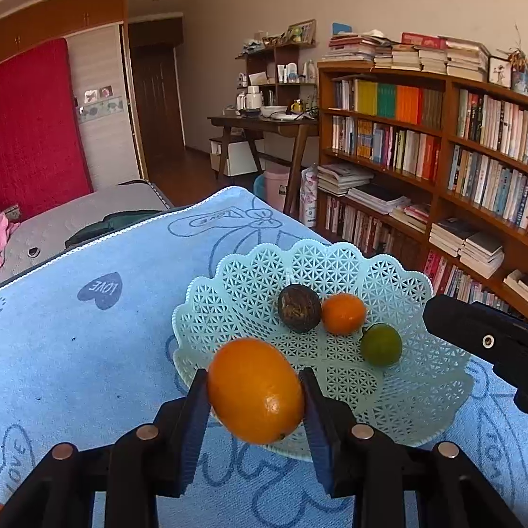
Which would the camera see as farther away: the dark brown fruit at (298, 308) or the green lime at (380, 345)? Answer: the dark brown fruit
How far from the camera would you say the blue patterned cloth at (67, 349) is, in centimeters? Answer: 25.5 cm
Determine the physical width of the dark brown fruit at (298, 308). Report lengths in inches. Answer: 1.5 in
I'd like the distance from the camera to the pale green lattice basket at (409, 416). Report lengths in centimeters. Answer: 16.2 cm
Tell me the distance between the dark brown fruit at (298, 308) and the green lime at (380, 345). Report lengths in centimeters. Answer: 7.6 cm
